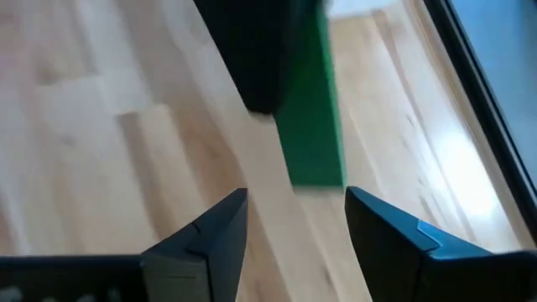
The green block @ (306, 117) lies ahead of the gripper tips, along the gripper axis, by 10 mm.
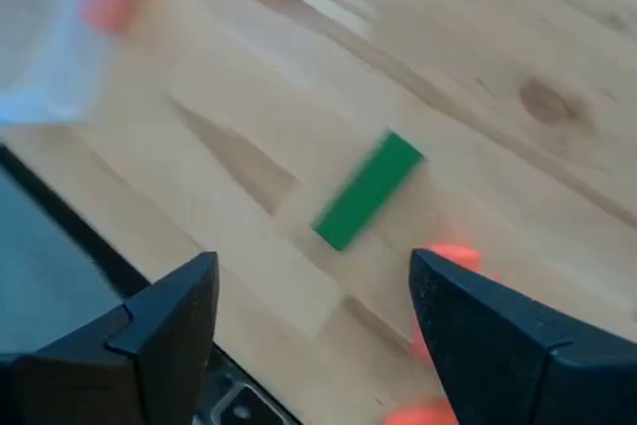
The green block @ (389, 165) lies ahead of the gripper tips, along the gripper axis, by 135 mm.
